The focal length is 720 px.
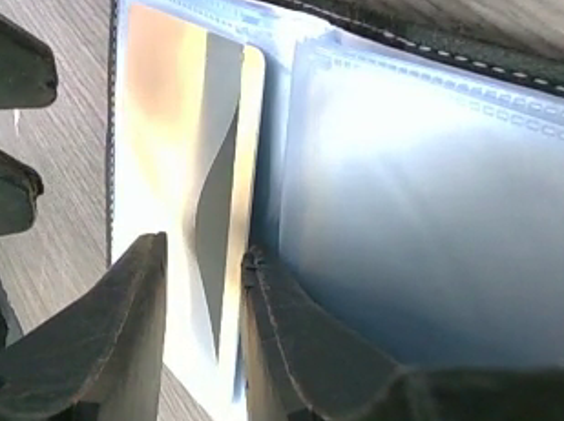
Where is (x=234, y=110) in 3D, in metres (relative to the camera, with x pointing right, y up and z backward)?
(-0.009, 0.019, -0.136)

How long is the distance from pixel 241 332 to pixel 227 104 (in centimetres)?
4.5

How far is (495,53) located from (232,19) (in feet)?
0.172

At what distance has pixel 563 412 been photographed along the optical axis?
0.116 feet

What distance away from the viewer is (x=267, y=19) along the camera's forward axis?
0.128 m

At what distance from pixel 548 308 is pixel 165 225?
95 mm

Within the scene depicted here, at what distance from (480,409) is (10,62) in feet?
0.508

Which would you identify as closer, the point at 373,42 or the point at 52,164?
the point at 373,42

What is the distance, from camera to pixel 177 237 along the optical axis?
162 millimetres

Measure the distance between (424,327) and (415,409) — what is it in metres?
0.073

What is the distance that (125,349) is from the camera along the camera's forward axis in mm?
87

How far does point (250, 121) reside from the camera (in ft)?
0.435

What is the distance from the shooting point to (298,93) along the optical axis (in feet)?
0.403

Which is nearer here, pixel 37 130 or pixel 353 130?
pixel 353 130

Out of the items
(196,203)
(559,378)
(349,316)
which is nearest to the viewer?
(559,378)

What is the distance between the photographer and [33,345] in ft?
0.284

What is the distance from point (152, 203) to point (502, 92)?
97mm

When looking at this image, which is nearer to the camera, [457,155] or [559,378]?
[559,378]

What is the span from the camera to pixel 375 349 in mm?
91

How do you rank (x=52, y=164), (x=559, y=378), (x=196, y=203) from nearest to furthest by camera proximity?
1. (x=559, y=378)
2. (x=196, y=203)
3. (x=52, y=164)

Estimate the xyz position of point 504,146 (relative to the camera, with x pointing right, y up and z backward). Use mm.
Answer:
(28, 8, -94)

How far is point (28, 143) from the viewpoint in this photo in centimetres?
26.8

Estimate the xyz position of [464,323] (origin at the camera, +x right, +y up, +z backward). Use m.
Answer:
(0.025, -0.016, -0.103)
